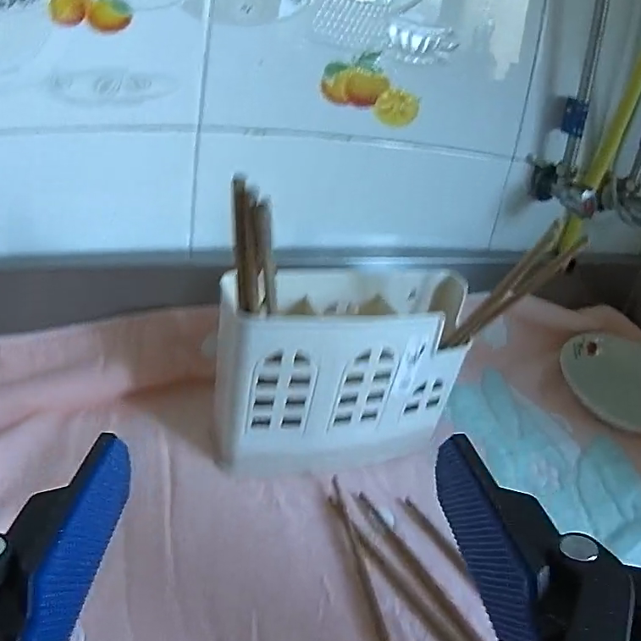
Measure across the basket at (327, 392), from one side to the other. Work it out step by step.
Real span: about 15.5 cm
Edges: (340, 270), (342, 466)
Apparent span = sqrt((342 - 340)^2 + (466 - 270)^2) = 196 px
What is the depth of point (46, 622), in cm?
6.6
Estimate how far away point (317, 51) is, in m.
0.396
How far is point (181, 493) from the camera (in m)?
0.361
